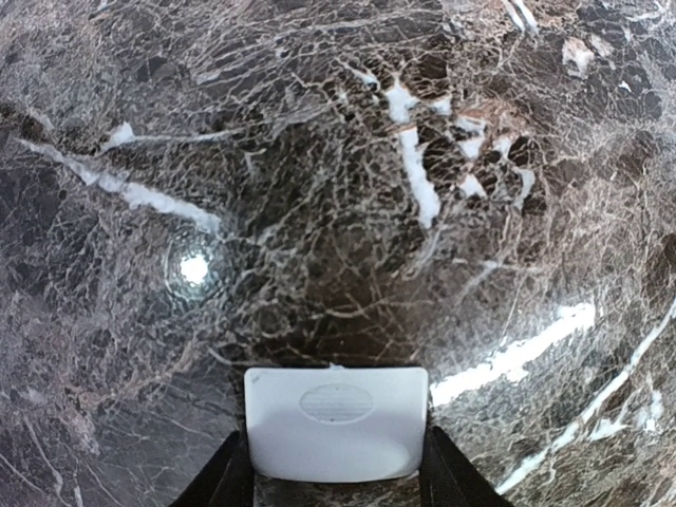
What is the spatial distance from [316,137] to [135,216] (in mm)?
54

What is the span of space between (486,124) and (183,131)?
83mm

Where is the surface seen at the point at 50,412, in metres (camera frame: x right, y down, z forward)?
(-0.101, 0.057, 0.096)

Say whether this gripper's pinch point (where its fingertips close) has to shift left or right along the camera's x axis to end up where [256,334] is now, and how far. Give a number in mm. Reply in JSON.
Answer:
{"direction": "left", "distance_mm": 22}

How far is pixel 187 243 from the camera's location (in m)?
0.091

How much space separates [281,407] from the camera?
9.0 cm

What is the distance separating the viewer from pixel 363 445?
0.292 feet

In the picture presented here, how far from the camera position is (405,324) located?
0.092 metres

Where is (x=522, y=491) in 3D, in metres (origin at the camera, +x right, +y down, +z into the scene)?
(0.068, 0.083, 0.096)

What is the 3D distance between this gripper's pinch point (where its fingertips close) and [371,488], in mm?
22

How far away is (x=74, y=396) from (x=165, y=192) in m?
0.077

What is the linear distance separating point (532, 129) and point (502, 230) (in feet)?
0.104

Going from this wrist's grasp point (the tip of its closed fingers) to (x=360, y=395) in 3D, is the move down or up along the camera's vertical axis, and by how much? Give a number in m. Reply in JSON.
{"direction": "up", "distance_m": 0.017}

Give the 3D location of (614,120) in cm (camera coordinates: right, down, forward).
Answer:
(9.4, -4.4, 8.8)

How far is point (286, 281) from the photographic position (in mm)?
92

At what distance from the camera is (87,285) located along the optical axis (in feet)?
0.303

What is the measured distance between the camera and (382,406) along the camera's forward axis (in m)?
0.089

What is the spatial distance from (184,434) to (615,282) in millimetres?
144

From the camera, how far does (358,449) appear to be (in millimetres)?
89

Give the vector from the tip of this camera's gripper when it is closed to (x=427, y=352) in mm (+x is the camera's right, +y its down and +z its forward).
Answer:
(24, -28, 0)

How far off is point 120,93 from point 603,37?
0.161 meters

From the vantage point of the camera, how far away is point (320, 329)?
9.3 centimetres
